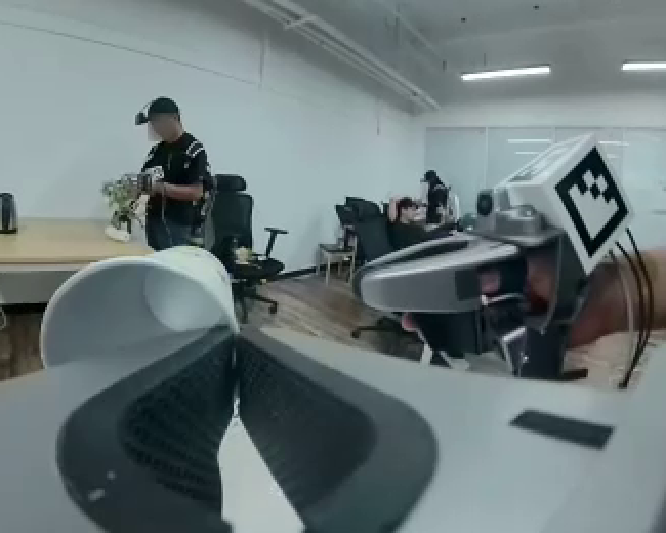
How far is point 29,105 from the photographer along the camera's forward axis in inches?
47.04

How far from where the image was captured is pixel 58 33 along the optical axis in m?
1.150

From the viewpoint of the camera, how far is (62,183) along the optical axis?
1570 millimetres

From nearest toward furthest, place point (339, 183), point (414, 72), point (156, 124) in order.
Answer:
point (156, 124)
point (339, 183)
point (414, 72)

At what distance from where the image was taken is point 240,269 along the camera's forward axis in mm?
2492

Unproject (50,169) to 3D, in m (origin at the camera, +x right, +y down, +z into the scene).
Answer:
(-1.924, -0.580, 1.467)

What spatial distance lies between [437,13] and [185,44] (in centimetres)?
364.5

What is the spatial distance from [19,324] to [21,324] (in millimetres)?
16

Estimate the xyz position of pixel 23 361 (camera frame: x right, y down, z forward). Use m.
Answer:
(-1.651, 0.695, 1.230)

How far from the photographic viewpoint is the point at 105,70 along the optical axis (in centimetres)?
153.6

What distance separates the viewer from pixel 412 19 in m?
3.769

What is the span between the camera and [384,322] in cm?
295.9

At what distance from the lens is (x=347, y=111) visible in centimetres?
400.1

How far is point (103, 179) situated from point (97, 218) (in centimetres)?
31.3

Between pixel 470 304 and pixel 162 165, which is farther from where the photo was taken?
pixel 162 165

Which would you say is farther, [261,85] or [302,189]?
[302,189]

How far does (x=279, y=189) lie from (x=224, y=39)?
170.3 cm
